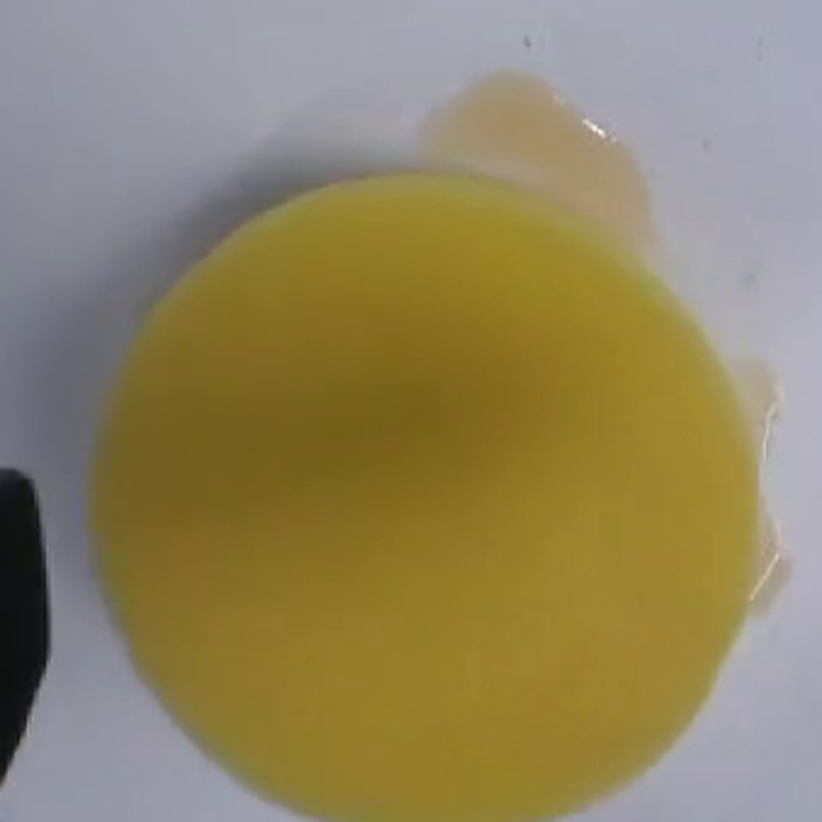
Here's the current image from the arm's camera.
In image terms, the vertical direction the sponge must move to reach the spill is up.
The correct sideways move for the gripper to avoid the spill is to the left.
